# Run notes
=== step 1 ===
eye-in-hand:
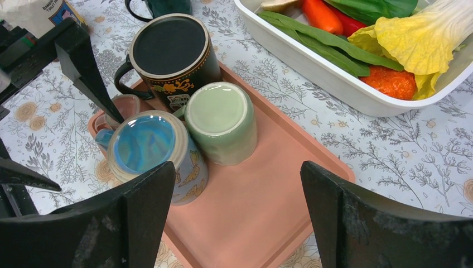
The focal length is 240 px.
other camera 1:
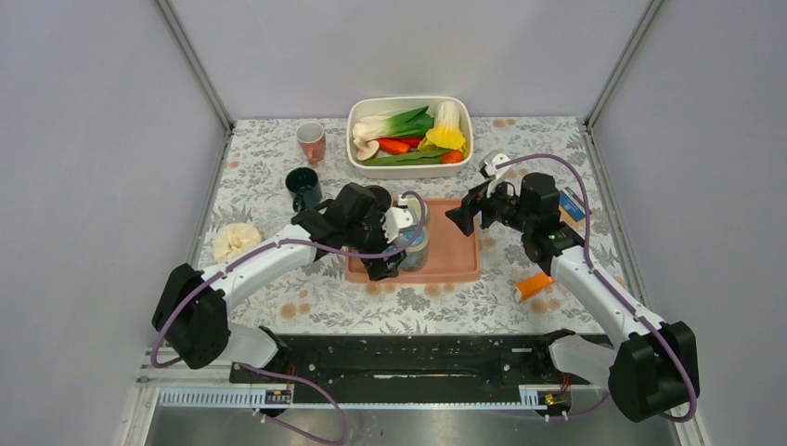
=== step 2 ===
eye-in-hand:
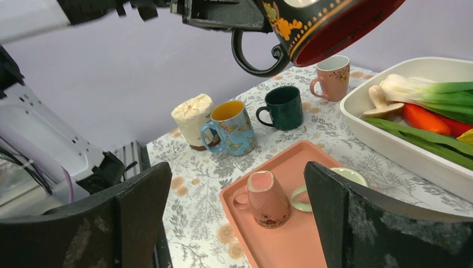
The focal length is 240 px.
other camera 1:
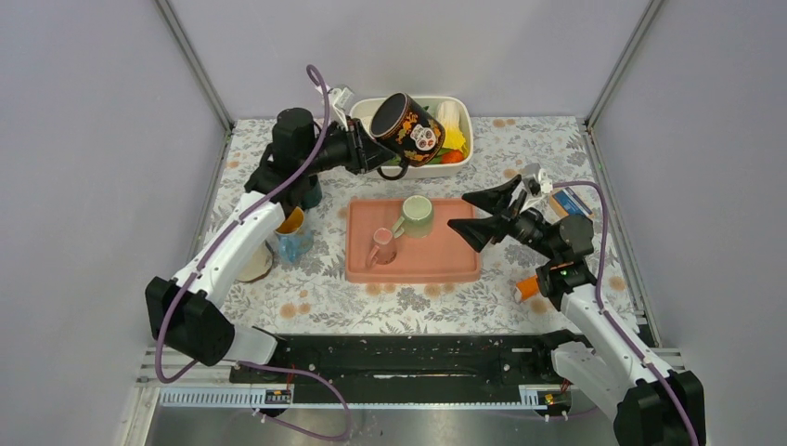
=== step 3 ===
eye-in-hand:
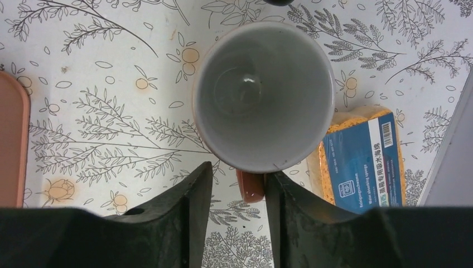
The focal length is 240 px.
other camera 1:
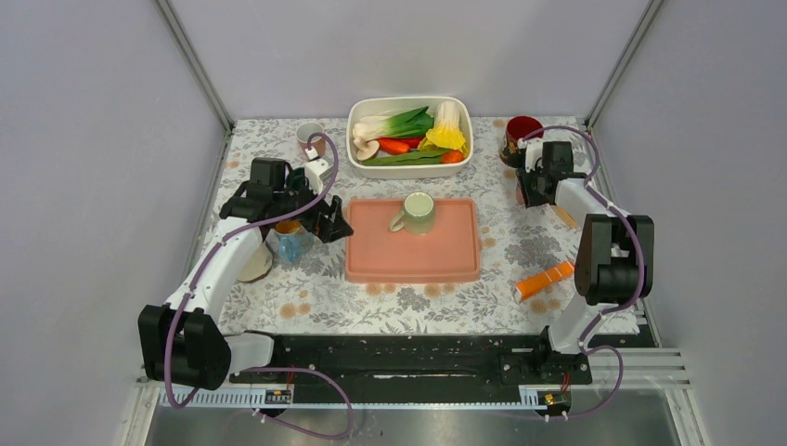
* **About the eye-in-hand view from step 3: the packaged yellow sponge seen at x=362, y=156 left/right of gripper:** Right.
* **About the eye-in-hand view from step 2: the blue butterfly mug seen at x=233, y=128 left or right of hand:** Left.
